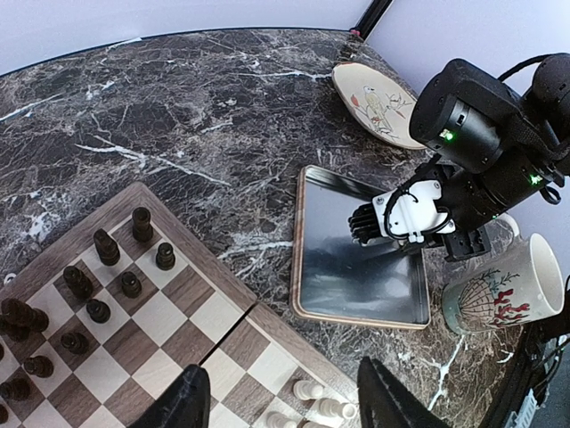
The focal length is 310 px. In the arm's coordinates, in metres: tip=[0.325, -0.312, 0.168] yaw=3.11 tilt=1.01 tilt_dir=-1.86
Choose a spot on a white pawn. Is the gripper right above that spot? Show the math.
White pawn: pixel (305, 390)
Going straight down, the gripper lands at: (210, 377)
Error right in the picture: about 0.064 m
Error up in the picture: about -0.009 m
Picture right, in the arm's axes = (cos(yaw), sin(yaw)) = (cos(3.11), sin(3.11)) = (-1.000, 0.032)
Picture up, in the arm's axes = (-sin(yaw), cos(yaw)) = (-0.032, -1.000)
Move = error right * picture right + error up * picture up = 0.064 * (-1.000, 0.032) + (-0.009) * (-0.032, -1.000) = (-0.064, 0.011) m
Target = tip + move = (0.325, -0.312) + (-0.064, 0.011) = (0.261, -0.301) m
Length of the move = sqrt((-0.064)^2 + 0.011^2) = 0.065 m
Lined up (within 0.02 m)? 0.065 >= 0.02, so no
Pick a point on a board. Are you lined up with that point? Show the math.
Board: pixel (192, 308)
Going straight down, the gripper lands at: (210, 377)
Error right in the picture: about -0.021 m
Error up in the picture: about 0.050 m
Picture right, in the arm's axes = (cos(yaw), sin(yaw)) = (cos(3.11), sin(3.11)) = (-1.000, 0.032)
Picture up, in the arm's axes = (-sin(yaw), cos(yaw)) = (-0.032, -1.000)
Move = error right * picture right + error up * picture up = -0.021 * (-1.000, 0.032) + 0.050 * (-0.032, -1.000) = (0.019, -0.051) m
Target = tip + move = (0.325, -0.312) + (0.019, -0.051) = (0.344, -0.363) m
Length of the move = sqrt(0.019^2 + (-0.051)^2) = 0.054 m
Lined up (within 0.02 m)? 0.054 >= 0.02, so no
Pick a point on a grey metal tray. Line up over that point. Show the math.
Grey metal tray: pixel (349, 283)
Going straight down, the gripper lands at: (210, 377)
Error right in the picture: about 0.135 m
Error up in the picture: about 0.094 m
Picture right, in the arm's axes = (cos(yaw), sin(yaw)) = (cos(3.11), sin(3.11)) = (-1.000, 0.032)
Picture up, in the arm's axes = (-sin(yaw), cos(yaw)) = (-0.032, -1.000)
Move = error right * picture right + error up * picture up = 0.135 * (-1.000, 0.032) + 0.094 * (-0.032, -1.000) = (-0.138, -0.090) m
Target = tip + move = (0.325, -0.312) + (-0.138, -0.090) = (0.187, -0.402) m
Length of the move = sqrt((-0.138)^2 + (-0.090)^2) = 0.165 m
Lined up before the move (within 0.02 m)? 0.165 >= 0.02, so no
